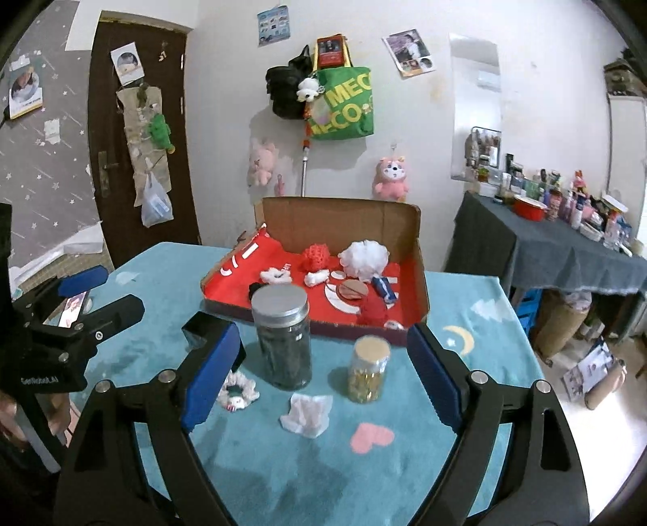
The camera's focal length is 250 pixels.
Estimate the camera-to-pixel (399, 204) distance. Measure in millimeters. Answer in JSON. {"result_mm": 491}
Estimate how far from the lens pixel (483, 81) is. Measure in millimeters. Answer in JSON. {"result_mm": 877}
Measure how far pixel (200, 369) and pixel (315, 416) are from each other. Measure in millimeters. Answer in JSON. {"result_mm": 211}
